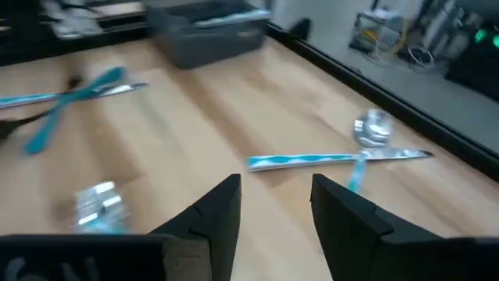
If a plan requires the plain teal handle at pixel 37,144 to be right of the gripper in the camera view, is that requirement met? no
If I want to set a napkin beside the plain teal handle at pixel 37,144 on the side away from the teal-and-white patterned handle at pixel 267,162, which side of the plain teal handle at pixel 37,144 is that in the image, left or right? left
